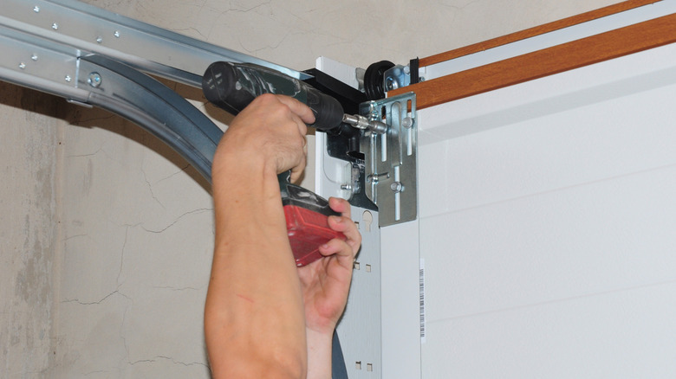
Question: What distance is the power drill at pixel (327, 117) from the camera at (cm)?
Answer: roughly 132.6 centimeters

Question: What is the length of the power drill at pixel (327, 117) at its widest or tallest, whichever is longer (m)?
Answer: roughly 0.220 meters

